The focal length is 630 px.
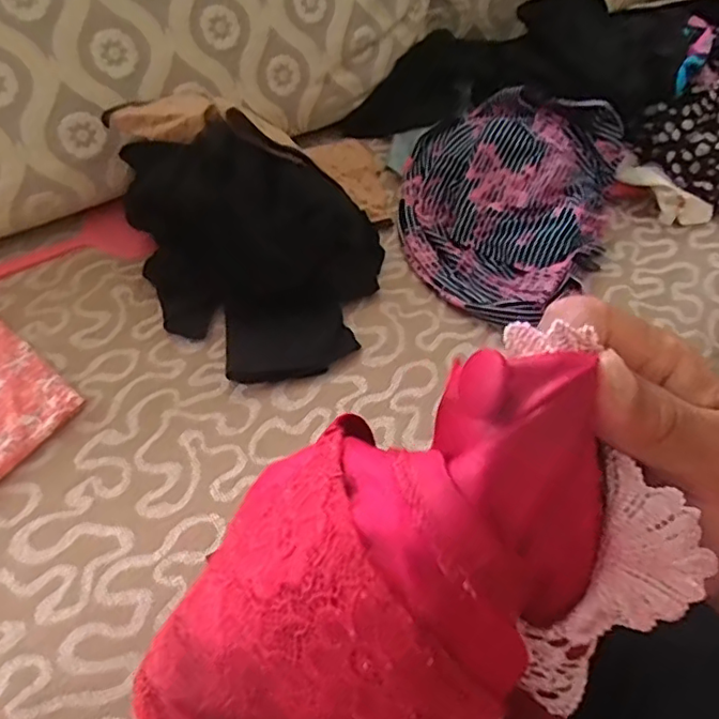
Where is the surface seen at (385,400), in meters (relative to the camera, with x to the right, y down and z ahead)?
(0.024, 0.037, 0.568)

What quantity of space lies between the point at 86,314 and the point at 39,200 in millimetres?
144

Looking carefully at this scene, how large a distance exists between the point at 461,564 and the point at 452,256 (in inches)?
21.89

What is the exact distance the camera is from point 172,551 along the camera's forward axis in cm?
48.3

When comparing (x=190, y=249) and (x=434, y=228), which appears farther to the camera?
(x=434, y=228)

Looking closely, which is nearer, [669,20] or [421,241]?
[421,241]

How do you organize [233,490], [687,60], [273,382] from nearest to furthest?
[233,490]
[273,382]
[687,60]

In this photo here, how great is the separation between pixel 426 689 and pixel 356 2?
775 mm

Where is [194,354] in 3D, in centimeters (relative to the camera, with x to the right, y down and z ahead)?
(-15.9, -0.5, 60.3)

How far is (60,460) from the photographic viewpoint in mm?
526

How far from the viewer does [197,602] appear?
19.6 centimetres

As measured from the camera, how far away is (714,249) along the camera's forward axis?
724mm

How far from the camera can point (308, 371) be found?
1.931ft

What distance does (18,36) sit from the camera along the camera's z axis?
598 mm

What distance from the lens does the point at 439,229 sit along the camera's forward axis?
2.294ft

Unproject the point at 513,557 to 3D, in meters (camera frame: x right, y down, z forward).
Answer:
(0.038, 0.049, 0.155)

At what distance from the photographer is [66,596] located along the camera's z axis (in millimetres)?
458

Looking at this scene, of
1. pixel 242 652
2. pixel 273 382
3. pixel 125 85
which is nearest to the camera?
pixel 242 652

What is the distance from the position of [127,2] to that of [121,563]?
54.1 centimetres

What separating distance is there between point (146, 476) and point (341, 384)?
186mm

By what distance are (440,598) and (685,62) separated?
0.784 m

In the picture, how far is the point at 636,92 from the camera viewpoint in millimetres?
752

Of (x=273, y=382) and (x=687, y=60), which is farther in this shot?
(x=687, y=60)
